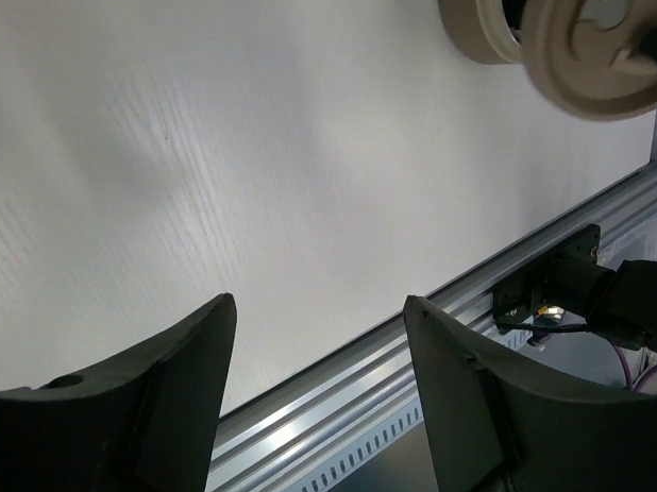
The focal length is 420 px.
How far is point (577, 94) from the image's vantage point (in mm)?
254

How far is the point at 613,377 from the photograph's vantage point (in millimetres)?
743

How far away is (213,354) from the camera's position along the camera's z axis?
118mm

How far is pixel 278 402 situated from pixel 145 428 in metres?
0.289

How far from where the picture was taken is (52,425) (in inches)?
1.97

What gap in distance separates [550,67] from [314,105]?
0.147 meters

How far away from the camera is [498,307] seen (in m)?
0.464

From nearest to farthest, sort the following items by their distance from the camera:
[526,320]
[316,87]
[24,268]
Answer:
[24,268] → [316,87] → [526,320]

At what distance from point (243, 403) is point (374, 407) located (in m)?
0.145

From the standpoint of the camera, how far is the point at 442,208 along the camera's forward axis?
1.261 ft

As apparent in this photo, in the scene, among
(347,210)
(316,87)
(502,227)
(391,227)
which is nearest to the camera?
(316,87)

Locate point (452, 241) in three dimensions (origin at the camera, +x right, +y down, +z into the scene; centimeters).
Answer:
(12.1, -0.4, 40.4)

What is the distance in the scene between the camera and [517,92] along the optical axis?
39.2 cm

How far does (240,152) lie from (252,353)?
152 mm

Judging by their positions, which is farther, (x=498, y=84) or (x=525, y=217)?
(x=525, y=217)

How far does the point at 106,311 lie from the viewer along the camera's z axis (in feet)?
0.831

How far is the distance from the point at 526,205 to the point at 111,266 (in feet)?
1.340

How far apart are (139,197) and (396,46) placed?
0.692 ft

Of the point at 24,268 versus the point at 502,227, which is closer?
the point at 24,268

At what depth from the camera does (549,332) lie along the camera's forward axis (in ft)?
1.577

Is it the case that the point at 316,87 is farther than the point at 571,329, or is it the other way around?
the point at 571,329

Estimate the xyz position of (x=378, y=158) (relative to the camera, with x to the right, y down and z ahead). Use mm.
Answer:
(40, -69, 329)

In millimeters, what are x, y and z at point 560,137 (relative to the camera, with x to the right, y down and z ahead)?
(253, -118, 449)
